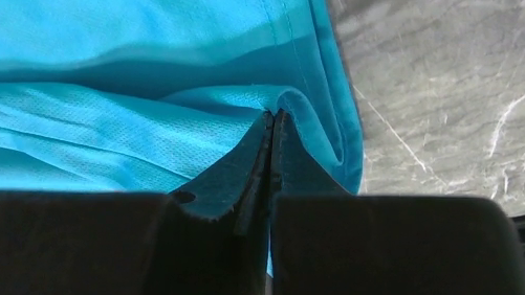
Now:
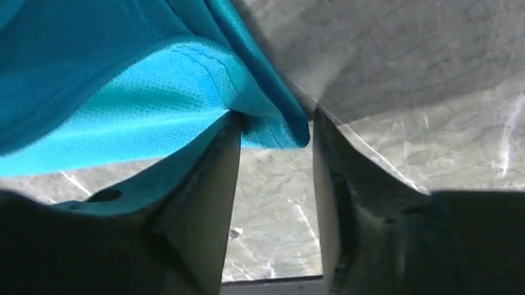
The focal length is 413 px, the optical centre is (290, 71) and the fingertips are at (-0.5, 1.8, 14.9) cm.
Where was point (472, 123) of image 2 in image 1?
[476, 120]
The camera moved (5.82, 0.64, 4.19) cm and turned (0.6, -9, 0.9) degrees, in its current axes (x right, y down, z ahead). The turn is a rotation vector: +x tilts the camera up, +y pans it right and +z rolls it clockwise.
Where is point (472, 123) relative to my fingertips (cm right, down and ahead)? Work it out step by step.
Same point in image 1: (476, 120)
Lens distortion: small
Without the rotation = (476, 120) rotated by (-0.6, 9, -0.9) degrees = (562, 125)
Parallax in x = 562 - 472 = 90 px
Pixels from centre = 562 - 290 = 272 px
Depth = (focal length * move right - pixels from centre * move ahead) / parallax = (413 * 5.82 - 272 * 4.19) / 90 = (2403.66 - 1139.68) / 90 = 1263.98 / 90 = 14.0 cm
Right of the camera = (x - centre x) * depth / focal length = (472 - 290) * 14.0 / 413 = 6.2 cm
Down from the camera = (y - centre y) * depth / focal length = (123 - 71) * 14.0 / 413 = 1.8 cm
Offset = (right, down, depth) - fingertips = (6.2, 1.8, 14.0) - (-0.5, 1.8, 14.9) = (6.7, 0.0, -0.9) cm
Between the fingers? no
